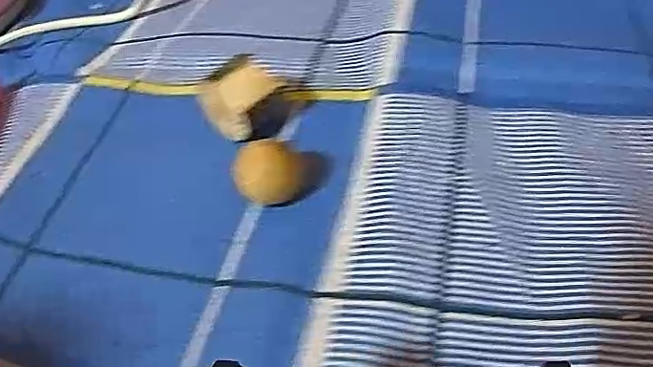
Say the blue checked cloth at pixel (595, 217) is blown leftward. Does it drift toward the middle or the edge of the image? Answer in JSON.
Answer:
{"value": "the middle"}
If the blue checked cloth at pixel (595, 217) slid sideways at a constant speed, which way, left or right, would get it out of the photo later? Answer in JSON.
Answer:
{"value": "left"}
